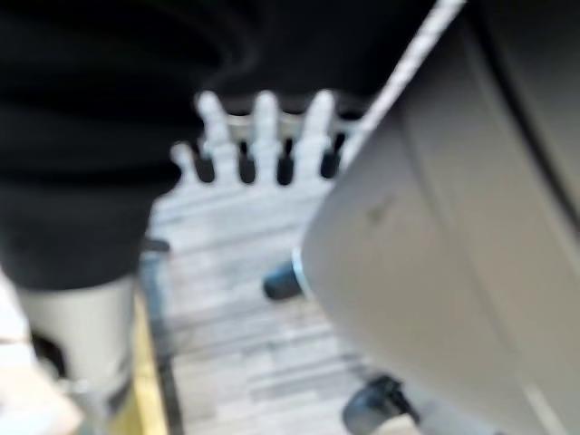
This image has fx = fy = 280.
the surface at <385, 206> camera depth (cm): 11.4
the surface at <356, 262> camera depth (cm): 14.7
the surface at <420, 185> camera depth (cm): 9.4
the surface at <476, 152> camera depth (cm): 7.3
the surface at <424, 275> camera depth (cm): 10.5
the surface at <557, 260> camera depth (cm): 6.4
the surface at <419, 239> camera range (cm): 10.2
